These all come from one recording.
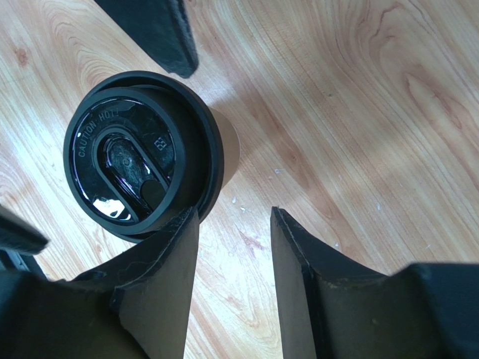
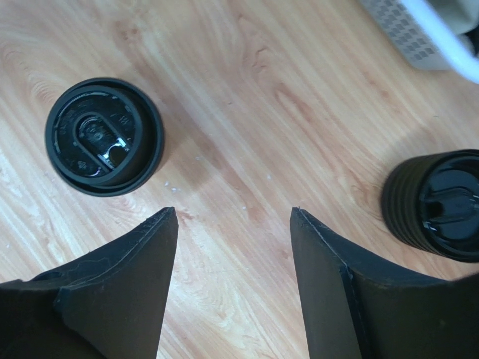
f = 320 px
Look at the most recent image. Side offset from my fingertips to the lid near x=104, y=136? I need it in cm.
Left by 9.2 cm
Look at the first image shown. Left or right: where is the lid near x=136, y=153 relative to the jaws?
Left
